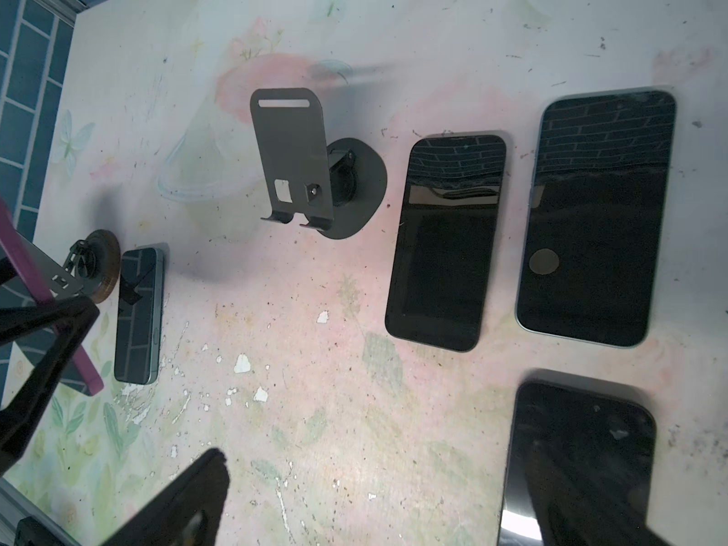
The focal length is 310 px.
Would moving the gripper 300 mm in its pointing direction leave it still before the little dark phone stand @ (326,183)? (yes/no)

No.

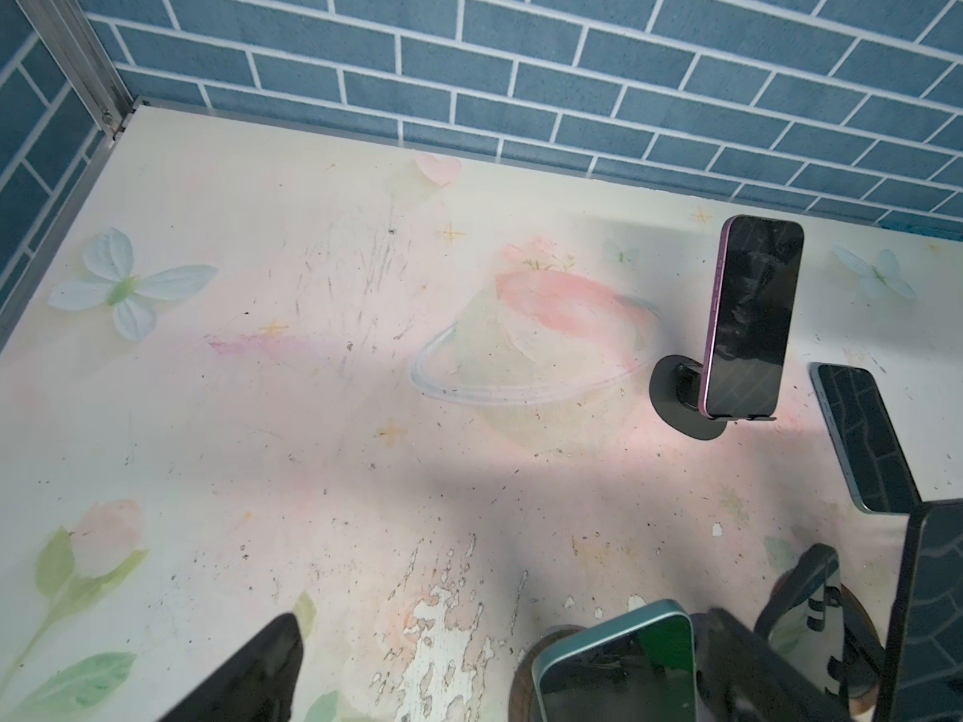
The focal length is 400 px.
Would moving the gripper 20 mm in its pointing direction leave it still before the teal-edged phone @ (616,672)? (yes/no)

Yes.

